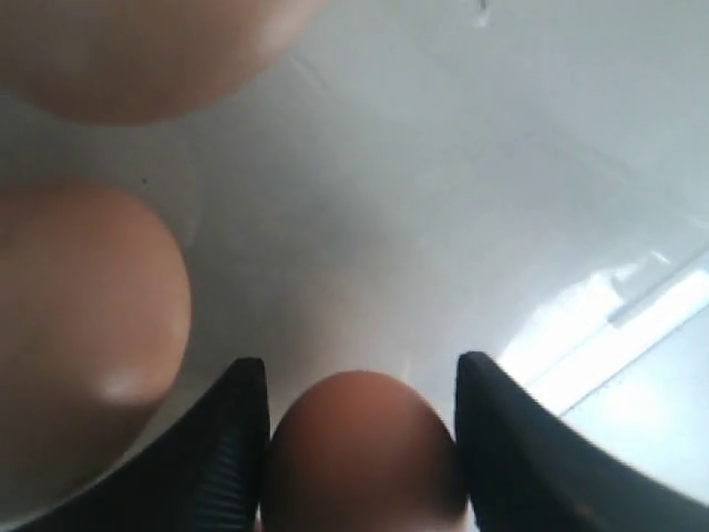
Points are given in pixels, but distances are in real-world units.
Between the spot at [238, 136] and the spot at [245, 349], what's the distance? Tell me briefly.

Around 5.5 cm.

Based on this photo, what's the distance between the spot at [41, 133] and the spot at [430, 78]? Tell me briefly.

About 7.4 cm, straight-line.

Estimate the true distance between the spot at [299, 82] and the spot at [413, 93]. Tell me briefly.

That's roughly 2.3 cm.

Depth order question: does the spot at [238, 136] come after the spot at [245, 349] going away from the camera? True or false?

false

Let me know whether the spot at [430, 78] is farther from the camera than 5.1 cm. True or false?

true

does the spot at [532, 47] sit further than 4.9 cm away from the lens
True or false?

true

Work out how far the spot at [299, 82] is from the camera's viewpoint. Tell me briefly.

10.4 cm or so.

